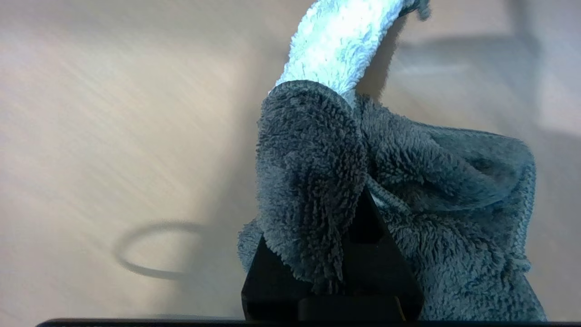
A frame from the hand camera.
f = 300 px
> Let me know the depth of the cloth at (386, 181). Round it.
Its depth is about 6 in.
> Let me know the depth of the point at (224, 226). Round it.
Its depth is about 8 in.
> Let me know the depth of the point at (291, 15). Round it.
Its depth is about 6 in.
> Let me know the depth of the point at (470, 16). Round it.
Its depth is about 5 in.
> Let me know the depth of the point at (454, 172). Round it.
Its depth is about 5 in.
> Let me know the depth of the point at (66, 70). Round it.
Its depth is about 8 in.
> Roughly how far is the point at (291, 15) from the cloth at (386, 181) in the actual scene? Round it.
Roughly 4 in in a straight line.
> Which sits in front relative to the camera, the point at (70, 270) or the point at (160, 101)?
The closer one is the point at (160, 101).
